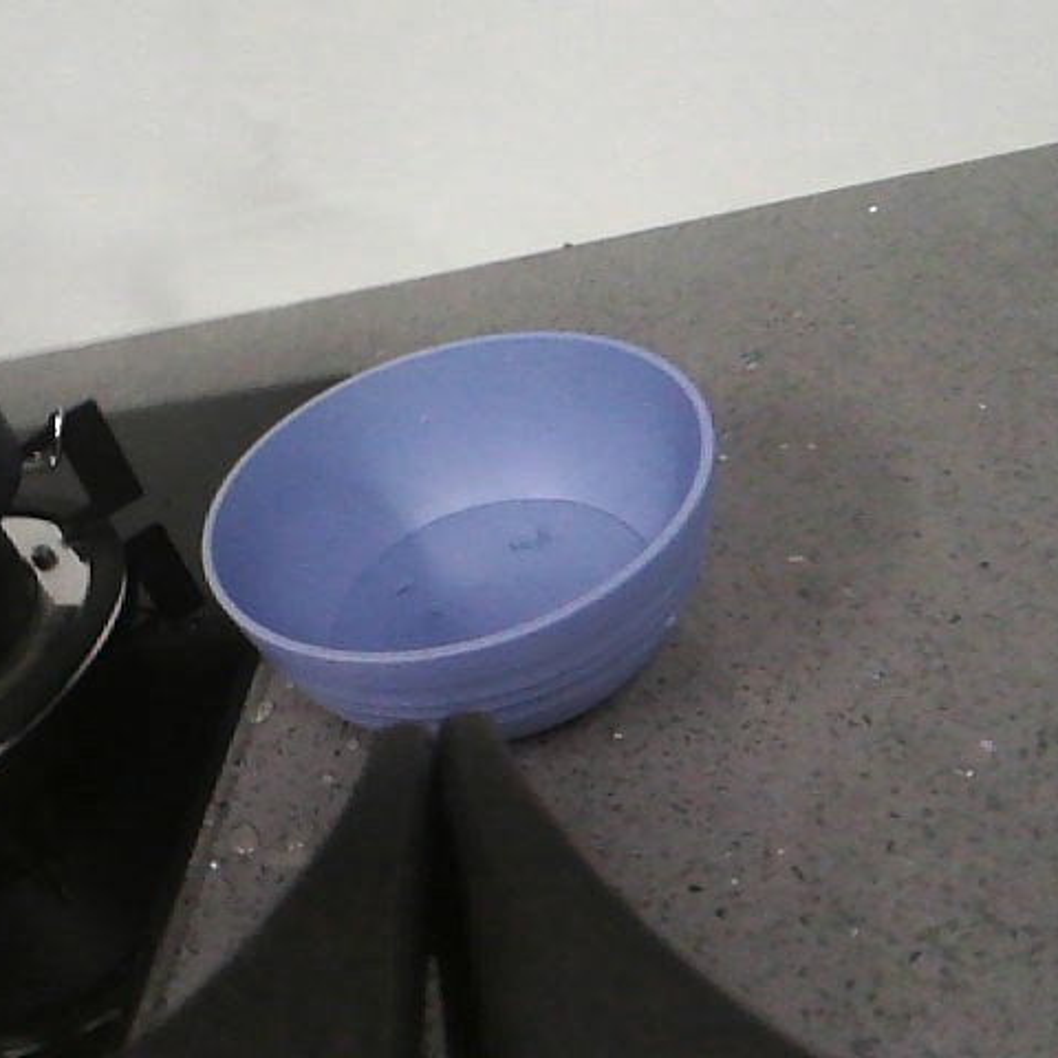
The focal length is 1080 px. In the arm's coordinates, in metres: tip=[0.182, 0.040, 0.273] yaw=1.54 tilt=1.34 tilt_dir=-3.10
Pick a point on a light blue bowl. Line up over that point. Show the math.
Light blue bowl: pixel (468, 530)
Spot straight below the gripper: below the image
Error right in the image ≈ -0.025 m
Error up in the image ≈ 0.225 m
Image right, in the arm's axes = (cos(yaw), sin(yaw)) = (cos(1.54), sin(1.54)) = (0.031, 1.000)
Image up, in the arm's axes = (-sin(yaw), cos(yaw)) = (-1.000, 0.031)
Move = error right × image right + error up × image up = -0.025 × (0.031, 1.000) + 0.225 × (-1.000, 0.031) = (-0.226, -0.018) m
New position = tip + move = (0.182, 0.040) + (-0.226, -0.018) = (-0.044, 0.022) m
Distance to move = √((-0.226)² + (-0.018)²) = 0.227 m
Lined up before the move (within 0.02 m)? 0.227 ≥ 0.02, so no
